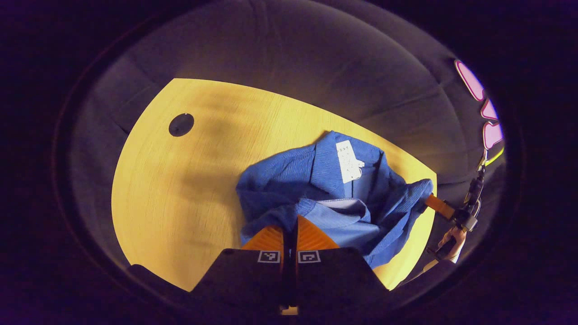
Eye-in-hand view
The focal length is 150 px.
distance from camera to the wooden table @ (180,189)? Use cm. 22.2
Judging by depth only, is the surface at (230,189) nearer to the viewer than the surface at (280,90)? Yes.
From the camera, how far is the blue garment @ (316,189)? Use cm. 27.8
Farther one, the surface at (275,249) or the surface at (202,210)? surface at (202,210)
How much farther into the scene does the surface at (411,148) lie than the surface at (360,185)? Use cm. 6.1
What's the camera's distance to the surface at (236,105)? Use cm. 27.9
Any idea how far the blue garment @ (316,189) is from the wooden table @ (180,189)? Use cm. 27.2
